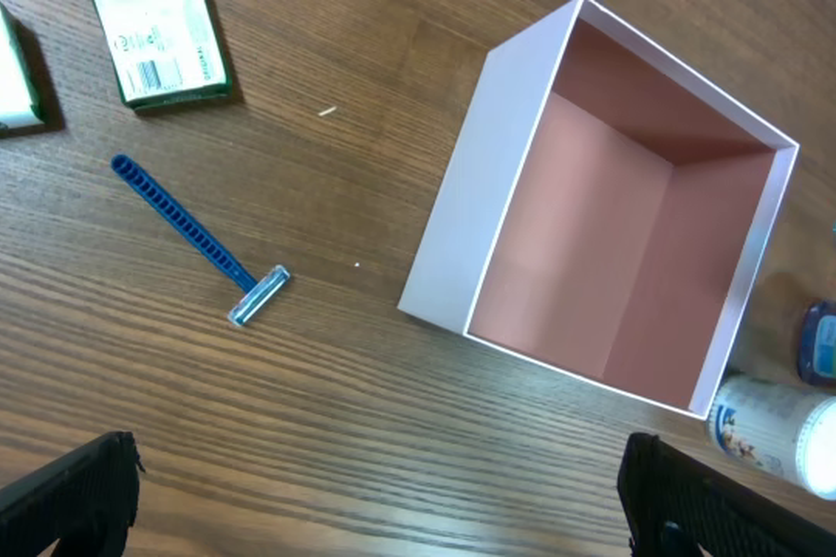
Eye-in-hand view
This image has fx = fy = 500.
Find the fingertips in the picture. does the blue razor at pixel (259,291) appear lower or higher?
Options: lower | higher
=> higher
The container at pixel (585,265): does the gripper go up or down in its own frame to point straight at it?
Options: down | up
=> down
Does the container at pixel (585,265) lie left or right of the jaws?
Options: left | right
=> right
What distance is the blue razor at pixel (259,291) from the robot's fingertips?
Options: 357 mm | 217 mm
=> 217 mm
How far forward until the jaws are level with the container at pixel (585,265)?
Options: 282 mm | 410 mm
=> 282 mm
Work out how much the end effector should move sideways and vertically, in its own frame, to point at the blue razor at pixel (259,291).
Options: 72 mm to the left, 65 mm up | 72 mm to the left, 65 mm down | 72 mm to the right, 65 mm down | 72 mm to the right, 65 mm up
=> 72 mm to the left, 65 mm down
